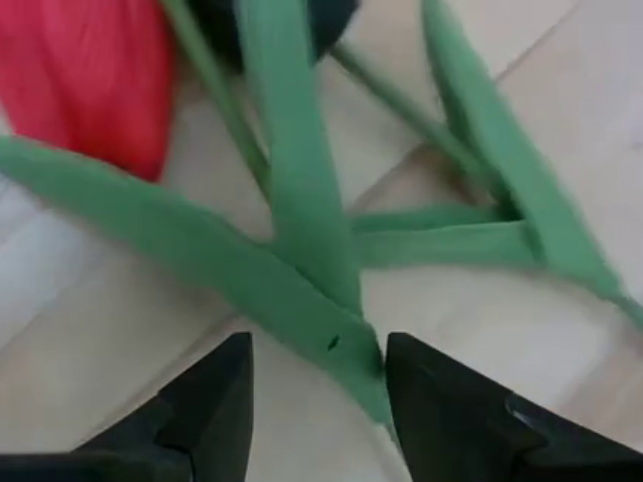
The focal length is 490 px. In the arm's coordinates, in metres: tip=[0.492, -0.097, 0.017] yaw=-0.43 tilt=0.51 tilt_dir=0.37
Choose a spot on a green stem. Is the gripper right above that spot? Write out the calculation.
Green stem: pixel (354, 351)
Going straight down, the gripper lands at: (320, 357)
Offset right in the picture ~ 0.006 m
Offset up in the picture ~ 0.002 m
Picture right, in the arm's axes = (cos(yaw), sin(yaw)) = (cos(-0.43), sin(-0.43)) = (0.909, -0.417)
Picture up, in the arm's axes = (-sin(yaw), cos(yaw)) = (0.417, 0.909)
Move = offset right * picture right + offset up * picture up = 0.006 * (0.909, -0.417) + 0.002 * (0.417, 0.909) = (0.006, -0.001) m
Goal = tip + move = (0.492, -0.097) + (0.006, -0.001) = (0.498, -0.098) m
Distance to move = sqrt(0.006**2 + (-0.001)**2) = 0.006 m
Lined up (within 0.02 m)? 0.006 < 0.02, so yes
